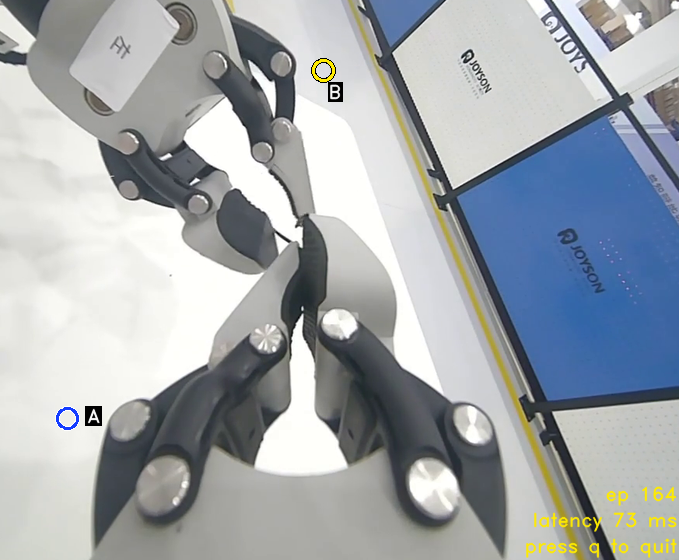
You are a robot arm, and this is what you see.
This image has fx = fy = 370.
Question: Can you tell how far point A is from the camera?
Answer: approximately 22.1cm

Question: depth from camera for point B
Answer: approximately 199.1cm

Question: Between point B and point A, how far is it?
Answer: approximately 221.8cm

